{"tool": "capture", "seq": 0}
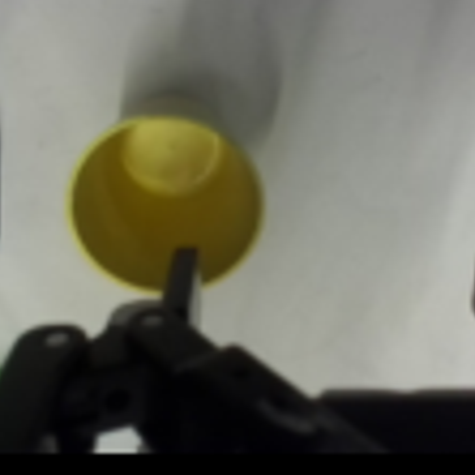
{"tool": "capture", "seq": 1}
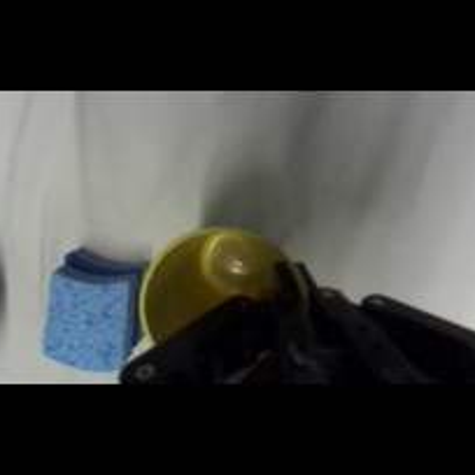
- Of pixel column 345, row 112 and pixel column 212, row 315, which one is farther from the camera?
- Pixel column 345, row 112
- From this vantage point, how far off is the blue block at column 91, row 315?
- 192 mm
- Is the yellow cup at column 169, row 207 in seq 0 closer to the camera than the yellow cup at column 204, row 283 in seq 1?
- No
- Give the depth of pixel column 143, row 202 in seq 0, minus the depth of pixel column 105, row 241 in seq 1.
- 53 mm
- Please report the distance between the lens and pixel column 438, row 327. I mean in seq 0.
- 336 mm
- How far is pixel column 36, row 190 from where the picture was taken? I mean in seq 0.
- 280 mm
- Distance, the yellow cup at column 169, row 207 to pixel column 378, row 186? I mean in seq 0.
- 118 mm
